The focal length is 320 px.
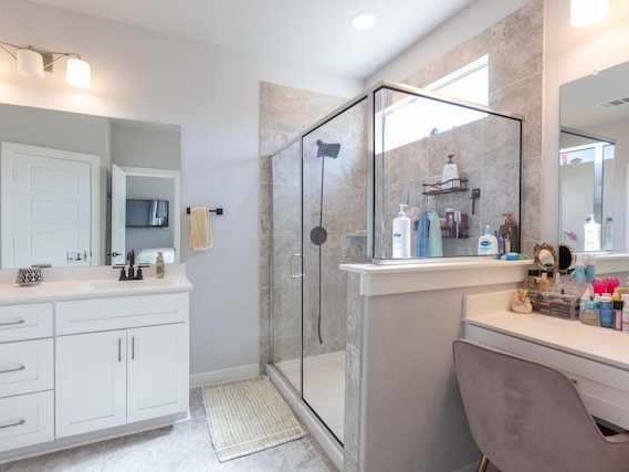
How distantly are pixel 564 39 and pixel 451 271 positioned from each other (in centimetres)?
132

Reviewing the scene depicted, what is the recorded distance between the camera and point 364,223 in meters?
1.54

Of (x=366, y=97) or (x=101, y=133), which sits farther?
(x=101, y=133)

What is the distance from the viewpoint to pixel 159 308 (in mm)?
1832

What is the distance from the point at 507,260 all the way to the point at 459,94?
128 cm

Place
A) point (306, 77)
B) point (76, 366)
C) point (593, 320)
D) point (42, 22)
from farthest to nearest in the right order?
point (306, 77) → point (42, 22) → point (76, 366) → point (593, 320)

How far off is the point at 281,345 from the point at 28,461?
61.9 inches

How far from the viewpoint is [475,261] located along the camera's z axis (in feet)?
5.33

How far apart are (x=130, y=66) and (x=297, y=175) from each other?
1.38 meters

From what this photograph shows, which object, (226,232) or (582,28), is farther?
(226,232)

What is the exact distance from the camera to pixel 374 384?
130 centimetres

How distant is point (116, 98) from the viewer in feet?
7.15

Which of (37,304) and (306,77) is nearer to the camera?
(37,304)

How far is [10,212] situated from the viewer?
6.28ft

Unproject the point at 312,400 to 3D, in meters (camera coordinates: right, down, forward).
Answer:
(-0.01, 1.07, 2.07)

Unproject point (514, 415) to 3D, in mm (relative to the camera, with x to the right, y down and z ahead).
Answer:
(640, 573, 1027)

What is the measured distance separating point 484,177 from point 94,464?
2.63 meters

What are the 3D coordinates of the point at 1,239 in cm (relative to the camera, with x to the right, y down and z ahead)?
(-189, 2, 190)

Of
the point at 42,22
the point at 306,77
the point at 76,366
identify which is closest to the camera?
the point at 76,366

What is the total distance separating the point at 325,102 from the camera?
2835 millimetres

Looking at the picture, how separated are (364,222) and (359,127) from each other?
472 mm

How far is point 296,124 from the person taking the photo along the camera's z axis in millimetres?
2713

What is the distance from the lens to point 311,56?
2.57 metres
